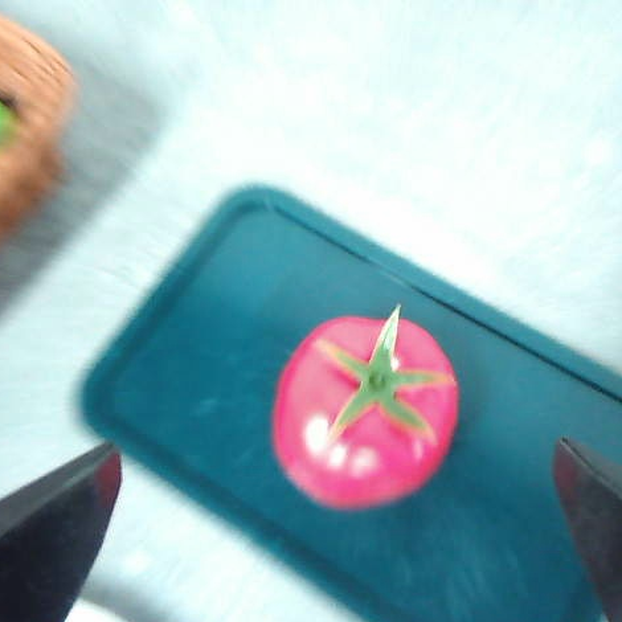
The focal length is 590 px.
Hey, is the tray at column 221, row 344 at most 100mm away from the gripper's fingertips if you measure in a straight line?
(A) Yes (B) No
B
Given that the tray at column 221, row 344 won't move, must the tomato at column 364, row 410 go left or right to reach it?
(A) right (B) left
B
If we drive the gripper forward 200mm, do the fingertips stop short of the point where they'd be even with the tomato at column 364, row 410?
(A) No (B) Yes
A
